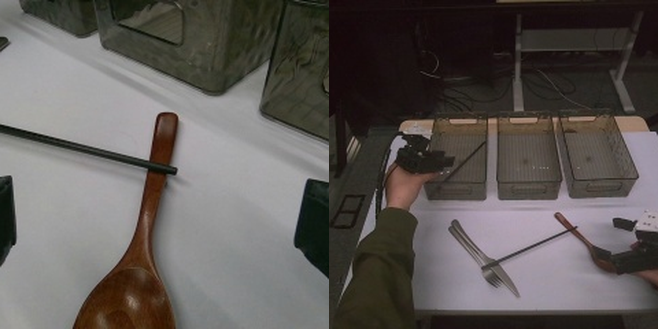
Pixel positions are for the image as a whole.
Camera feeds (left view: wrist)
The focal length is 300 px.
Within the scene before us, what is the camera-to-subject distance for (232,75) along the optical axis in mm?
233

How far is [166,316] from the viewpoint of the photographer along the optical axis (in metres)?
0.119

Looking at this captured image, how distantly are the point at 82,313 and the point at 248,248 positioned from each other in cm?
8.3

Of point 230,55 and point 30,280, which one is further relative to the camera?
point 230,55

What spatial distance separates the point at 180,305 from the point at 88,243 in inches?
2.16

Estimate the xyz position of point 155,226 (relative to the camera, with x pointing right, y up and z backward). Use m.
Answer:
(-0.005, -0.033, -0.160)

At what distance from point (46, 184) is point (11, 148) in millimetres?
50

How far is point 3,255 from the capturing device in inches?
2.85

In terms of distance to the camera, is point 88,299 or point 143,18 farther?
point 143,18

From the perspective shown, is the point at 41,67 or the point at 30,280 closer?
the point at 30,280

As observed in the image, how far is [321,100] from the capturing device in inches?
7.36

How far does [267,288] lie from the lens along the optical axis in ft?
0.452

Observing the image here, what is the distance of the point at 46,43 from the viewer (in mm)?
320

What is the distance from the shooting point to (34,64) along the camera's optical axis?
288 mm

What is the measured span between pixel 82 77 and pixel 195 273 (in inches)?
7.92

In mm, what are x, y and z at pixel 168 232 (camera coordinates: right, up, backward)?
(1, -35, -157)

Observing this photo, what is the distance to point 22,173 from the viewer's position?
0.188 m
